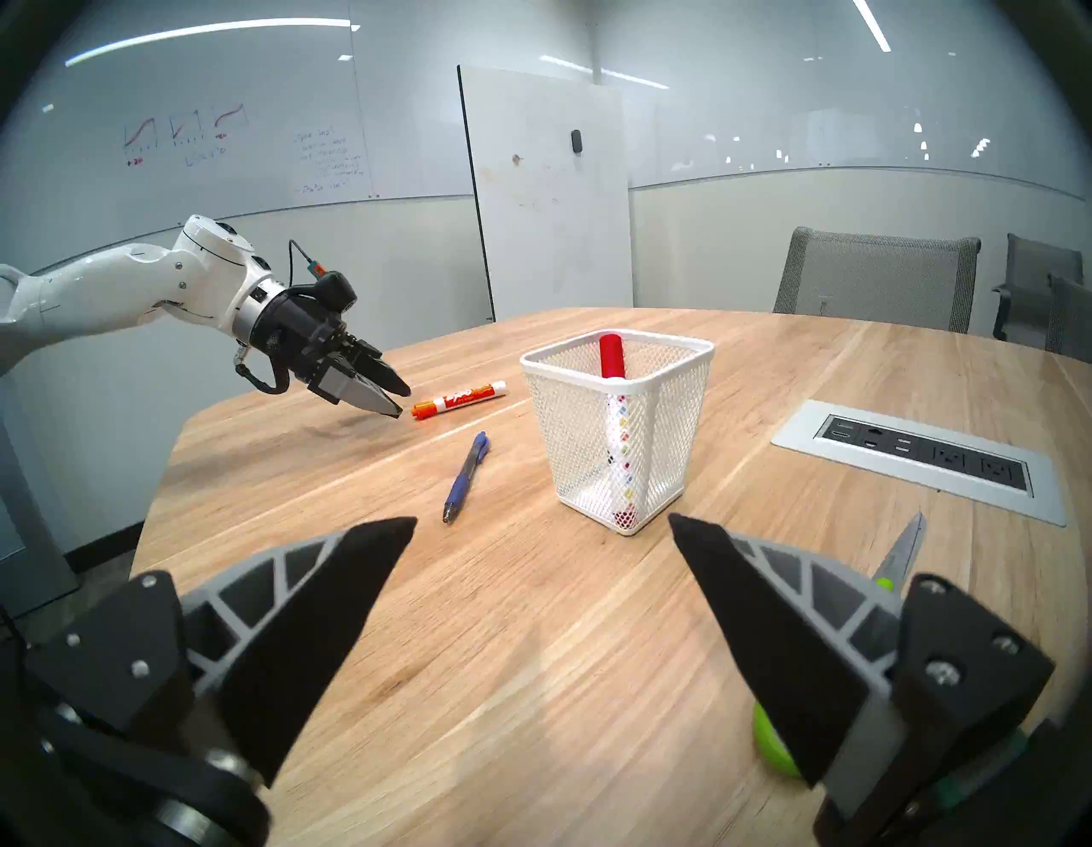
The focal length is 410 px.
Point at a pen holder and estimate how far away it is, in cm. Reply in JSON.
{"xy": [620, 436], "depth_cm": 22.6}
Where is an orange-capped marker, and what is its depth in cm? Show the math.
Position in the image: (441, 404)
Endpoints: (412, 414), (506, 385)
Size in the image = sqrt((506 - 412)^2 + (414 - 385)^2) = 98 px
Actual size: about 12.0 cm
Distance = focal length * actual size / size in the image = 410 * 12.0 / 98 = 50.2 cm
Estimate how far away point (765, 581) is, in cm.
7.2
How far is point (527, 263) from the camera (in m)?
2.254
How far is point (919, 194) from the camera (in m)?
1.622
